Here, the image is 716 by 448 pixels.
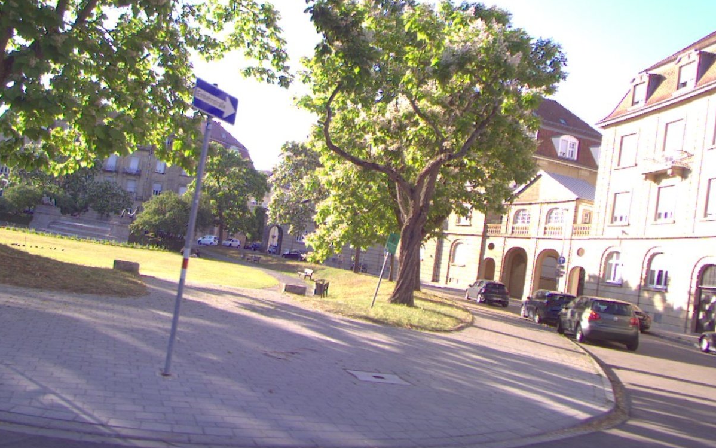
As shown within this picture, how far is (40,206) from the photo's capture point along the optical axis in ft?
243

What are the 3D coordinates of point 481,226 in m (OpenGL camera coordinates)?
(12.25, -0.25, -61.61)

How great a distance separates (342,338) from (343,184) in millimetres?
16628

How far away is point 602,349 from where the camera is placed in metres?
18.8

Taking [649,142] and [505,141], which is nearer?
[505,141]

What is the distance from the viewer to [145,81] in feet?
52.7

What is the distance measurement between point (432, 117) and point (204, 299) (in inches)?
333

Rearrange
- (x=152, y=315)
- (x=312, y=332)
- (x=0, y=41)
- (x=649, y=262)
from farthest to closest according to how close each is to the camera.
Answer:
(x=649, y=262) > (x=0, y=41) > (x=312, y=332) > (x=152, y=315)

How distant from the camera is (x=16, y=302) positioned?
8251 millimetres

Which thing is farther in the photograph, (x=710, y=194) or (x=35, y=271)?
(x=710, y=194)

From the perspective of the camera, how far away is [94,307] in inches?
343

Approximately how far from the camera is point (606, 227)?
4577 centimetres

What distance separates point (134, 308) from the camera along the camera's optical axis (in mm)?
9368

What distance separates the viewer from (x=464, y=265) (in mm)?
63151

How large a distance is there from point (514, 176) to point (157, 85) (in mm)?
17888

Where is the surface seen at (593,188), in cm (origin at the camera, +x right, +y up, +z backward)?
(2034, 294, -5462)

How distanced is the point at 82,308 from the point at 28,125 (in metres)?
8.99

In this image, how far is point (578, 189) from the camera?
52.5 meters

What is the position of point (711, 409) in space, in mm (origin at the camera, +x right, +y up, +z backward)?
(5801, -2960, -10531)

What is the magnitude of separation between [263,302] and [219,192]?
5670 centimetres

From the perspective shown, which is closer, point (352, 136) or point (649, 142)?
point (352, 136)

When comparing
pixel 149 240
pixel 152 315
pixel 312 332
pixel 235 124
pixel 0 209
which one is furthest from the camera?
pixel 0 209

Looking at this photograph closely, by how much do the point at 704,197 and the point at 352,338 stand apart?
32.9 metres
